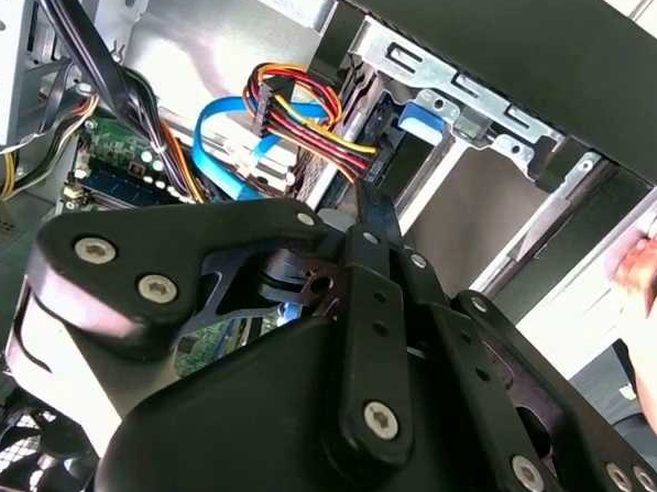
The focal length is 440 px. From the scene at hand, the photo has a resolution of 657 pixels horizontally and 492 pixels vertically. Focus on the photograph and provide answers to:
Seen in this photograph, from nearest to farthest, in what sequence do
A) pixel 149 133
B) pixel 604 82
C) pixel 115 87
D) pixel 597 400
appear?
pixel 604 82, pixel 115 87, pixel 149 133, pixel 597 400

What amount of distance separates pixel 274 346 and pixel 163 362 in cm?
1.9

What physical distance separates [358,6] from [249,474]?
12.5 centimetres

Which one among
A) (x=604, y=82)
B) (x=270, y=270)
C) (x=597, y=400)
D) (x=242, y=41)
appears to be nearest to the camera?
(x=270, y=270)

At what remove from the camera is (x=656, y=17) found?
11.09 inches

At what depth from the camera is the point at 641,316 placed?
14.28 inches

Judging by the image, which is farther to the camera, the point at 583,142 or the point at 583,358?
the point at 583,358

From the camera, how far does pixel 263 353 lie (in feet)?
0.255

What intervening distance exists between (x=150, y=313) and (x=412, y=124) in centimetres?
11.8

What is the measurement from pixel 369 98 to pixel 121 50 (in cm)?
15.2

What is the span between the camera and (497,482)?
0.064 metres

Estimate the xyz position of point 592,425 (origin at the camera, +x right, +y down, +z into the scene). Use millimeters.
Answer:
(57, 39, 93)

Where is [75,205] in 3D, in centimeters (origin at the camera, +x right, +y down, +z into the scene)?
(-19.9, -3.2, 34.2)

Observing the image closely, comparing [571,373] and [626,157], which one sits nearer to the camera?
[626,157]

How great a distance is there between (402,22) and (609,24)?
0.205 feet

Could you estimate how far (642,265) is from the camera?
35.5 cm

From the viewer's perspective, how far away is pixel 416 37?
0.427 feet

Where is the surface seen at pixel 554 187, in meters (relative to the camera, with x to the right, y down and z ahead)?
(0.084, -0.022, 0.160)

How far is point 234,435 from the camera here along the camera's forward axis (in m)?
0.062

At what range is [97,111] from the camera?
0.307 m

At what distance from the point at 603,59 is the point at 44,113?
26.5cm

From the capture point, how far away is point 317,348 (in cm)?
8.4

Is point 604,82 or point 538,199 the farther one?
point 538,199
